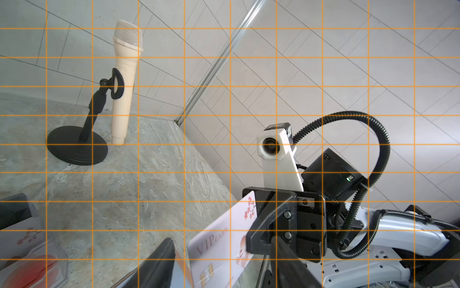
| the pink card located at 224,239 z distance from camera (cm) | 12 |
